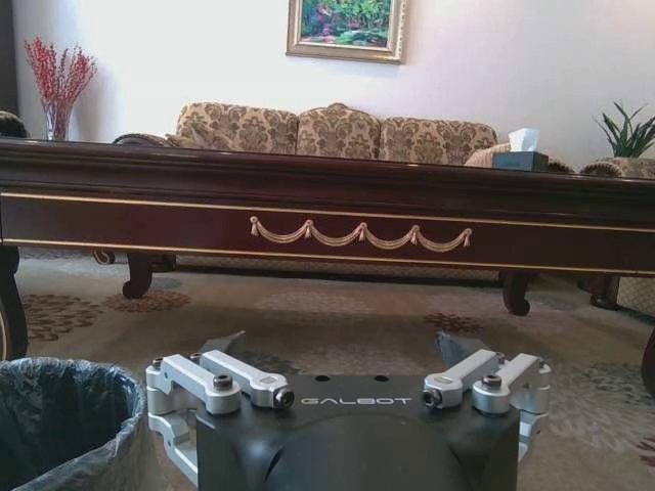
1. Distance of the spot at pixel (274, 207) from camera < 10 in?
No
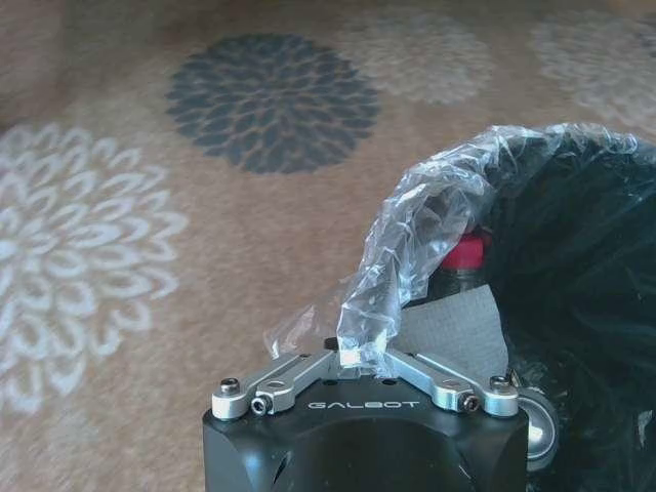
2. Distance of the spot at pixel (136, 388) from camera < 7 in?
No
